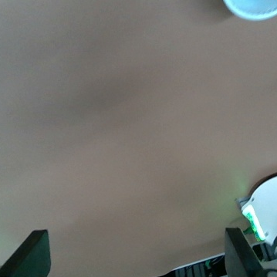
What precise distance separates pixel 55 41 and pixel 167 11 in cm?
16.5

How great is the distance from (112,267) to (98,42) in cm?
63.8

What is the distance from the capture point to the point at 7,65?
1.481ft

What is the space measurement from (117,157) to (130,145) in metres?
0.04

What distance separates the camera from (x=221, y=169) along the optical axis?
23.49 inches

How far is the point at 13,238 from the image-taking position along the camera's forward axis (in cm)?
73.8

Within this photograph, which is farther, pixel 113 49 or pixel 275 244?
pixel 275 244

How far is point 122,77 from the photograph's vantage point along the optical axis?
464mm

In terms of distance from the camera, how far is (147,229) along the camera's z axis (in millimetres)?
725

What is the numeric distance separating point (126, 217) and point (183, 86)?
355 millimetres

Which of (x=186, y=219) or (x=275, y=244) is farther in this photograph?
(x=186, y=219)

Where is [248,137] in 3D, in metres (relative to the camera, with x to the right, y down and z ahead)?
(0.204, -0.001, 0.544)

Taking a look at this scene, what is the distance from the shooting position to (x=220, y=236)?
29.56 inches

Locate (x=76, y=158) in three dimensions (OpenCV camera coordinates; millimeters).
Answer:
(-116, 37, 573)

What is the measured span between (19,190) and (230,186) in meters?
0.44

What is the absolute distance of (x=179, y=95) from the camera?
0.48 metres

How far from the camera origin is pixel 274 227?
0.56m

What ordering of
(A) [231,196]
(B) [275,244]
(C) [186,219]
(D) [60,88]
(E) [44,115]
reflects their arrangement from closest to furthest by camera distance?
(D) [60,88]
(E) [44,115]
(B) [275,244]
(A) [231,196]
(C) [186,219]

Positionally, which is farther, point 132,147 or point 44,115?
point 132,147

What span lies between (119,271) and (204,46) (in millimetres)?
672

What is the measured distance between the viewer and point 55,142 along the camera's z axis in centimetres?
54.8

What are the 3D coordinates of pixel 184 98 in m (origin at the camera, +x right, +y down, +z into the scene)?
(0.077, -0.067, 0.489)

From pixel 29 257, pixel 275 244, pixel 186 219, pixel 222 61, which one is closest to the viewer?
pixel 29 257
